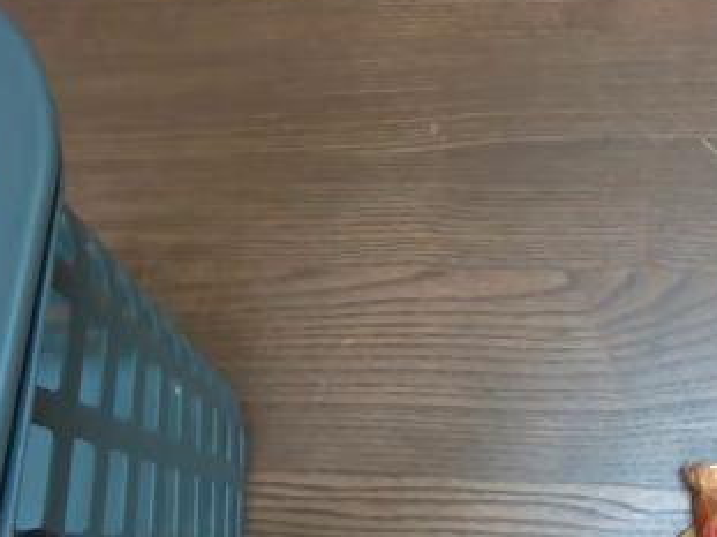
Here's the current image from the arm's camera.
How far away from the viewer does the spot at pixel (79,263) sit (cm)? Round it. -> ~23 centimetres
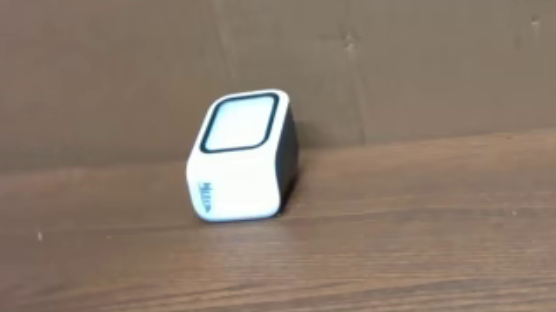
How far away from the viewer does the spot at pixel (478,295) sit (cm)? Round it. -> ~37 centimetres
